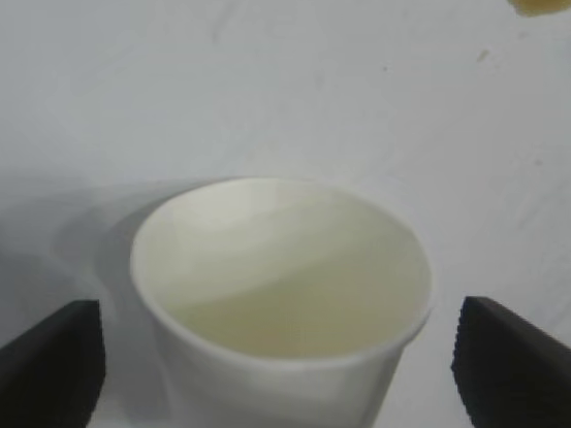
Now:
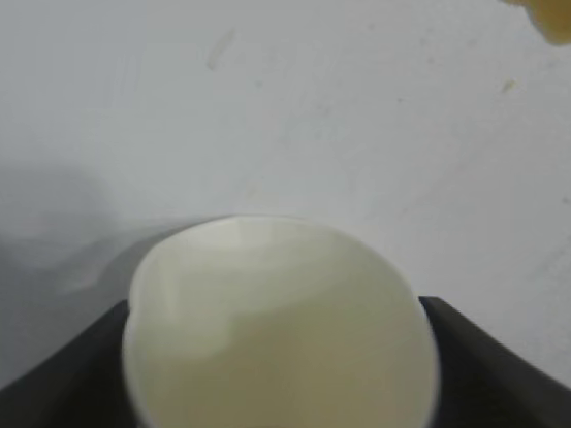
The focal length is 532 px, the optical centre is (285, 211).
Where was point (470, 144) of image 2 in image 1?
[450, 110]
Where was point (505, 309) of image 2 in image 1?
[485, 265]
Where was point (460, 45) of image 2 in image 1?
[439, 18]
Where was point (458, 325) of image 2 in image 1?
on the gripper
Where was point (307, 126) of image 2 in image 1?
[300, 94]
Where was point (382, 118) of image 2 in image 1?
[369, 86]
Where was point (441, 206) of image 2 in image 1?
[425, 168]
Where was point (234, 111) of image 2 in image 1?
[234, 81]
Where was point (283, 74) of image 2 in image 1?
[278, 46]
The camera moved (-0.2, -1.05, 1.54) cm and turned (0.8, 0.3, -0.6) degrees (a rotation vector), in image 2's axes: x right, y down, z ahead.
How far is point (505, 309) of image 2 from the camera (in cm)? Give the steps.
In image 1: (485, 265)
Lens distortion: small
Without the rotation = (485, 265) rotated by (-0.8, -0.3, 0.6) degrees = (482, 274)
Disparity in y = 274 − 309 = -35 px
Pixels from centre = 274 − 211 = 63 px
Depth = (focal length × move down − pixels from centre × move ahead) ÷ disparity = (532 × (-1.05) − 63 × 1.54) ÷ (-35) = (-558.6 − 97.02) ÷ (-35) = -655.62 ÷ (-35) = 18.7 cm
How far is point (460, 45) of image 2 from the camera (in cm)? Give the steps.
In image 1: (439, 18)
Lens distortion: small
Without the rotation = (439, 18) rotated by (-0.8, -0.3, 0.6) degrees = (437, 28)
Disparity in x = 437 − 460 = -23 px
Pixels from centre = 437 − 285 = 152 px
Depth = (focal length × move right − pixels from centre × move ahead) ÷ disparity = (532 × (-0.2) − 152 × 1.54) ÷ (-23) = (-106.4 − 234.08) ÷ (-23) = -340.48 ÷ (-23) = 14.8 cm
